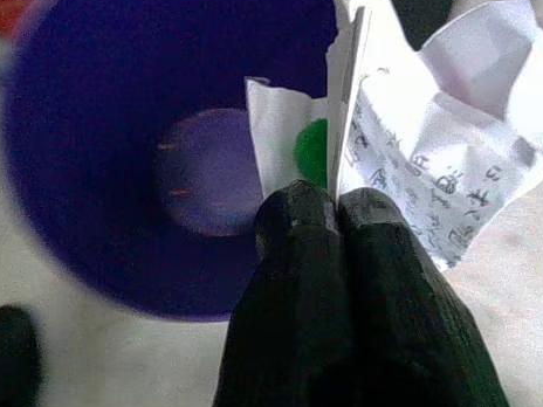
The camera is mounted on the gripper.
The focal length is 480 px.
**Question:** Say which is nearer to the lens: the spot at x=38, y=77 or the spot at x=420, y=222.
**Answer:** The spot at x=420, y=222.

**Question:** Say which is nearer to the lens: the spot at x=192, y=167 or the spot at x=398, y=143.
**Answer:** The spot at x=398, y=143.

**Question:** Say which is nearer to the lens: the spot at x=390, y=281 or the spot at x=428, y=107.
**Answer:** The spot at x=390, y=281.

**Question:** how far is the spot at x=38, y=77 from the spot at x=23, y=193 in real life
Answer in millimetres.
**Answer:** Around 82 millimetres, point to point.

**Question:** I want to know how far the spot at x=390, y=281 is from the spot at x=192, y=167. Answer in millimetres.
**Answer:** ~560 millimetres

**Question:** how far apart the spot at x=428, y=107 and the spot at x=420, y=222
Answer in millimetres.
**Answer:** The distance is about 32 millimetres.

